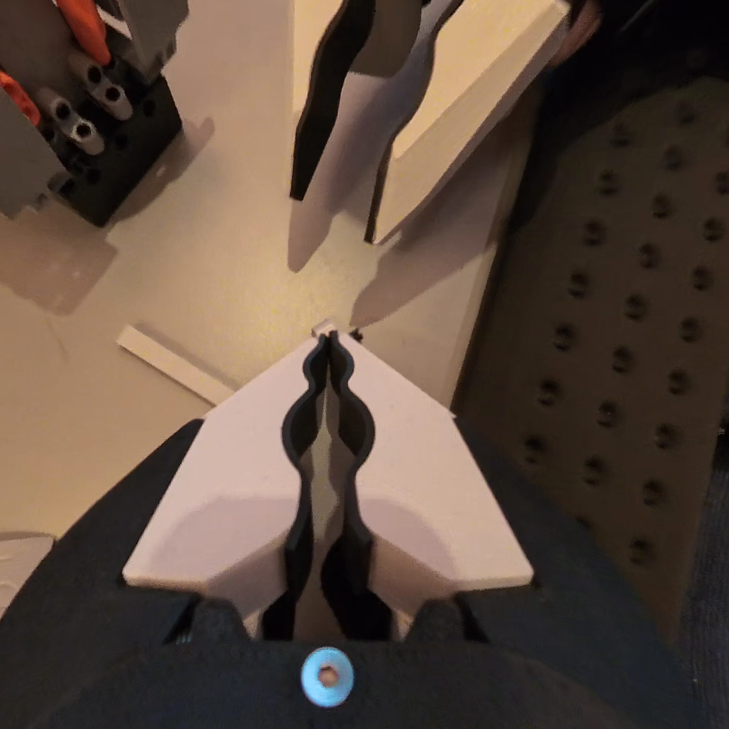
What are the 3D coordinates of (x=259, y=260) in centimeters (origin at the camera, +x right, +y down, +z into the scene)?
(-4.4, -4.1, 17.3)

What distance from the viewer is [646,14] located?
0.195 meters

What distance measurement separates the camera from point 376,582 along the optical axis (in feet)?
0.232

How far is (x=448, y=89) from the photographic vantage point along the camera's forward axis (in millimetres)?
106

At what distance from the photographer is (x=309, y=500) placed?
7.5 centimetres

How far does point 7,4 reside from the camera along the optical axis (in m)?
0.110

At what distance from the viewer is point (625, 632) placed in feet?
0.193

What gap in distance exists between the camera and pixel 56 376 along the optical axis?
0.152 m

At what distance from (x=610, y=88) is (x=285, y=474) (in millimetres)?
206

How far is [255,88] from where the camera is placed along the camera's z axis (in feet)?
0.604

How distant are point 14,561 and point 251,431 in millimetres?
115

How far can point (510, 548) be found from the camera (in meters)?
0.068

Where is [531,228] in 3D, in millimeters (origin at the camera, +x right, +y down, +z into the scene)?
(64, -53, 178)

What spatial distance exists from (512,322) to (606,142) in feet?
0.276

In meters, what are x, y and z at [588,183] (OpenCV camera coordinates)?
(0.086, -0.070, 0.178)
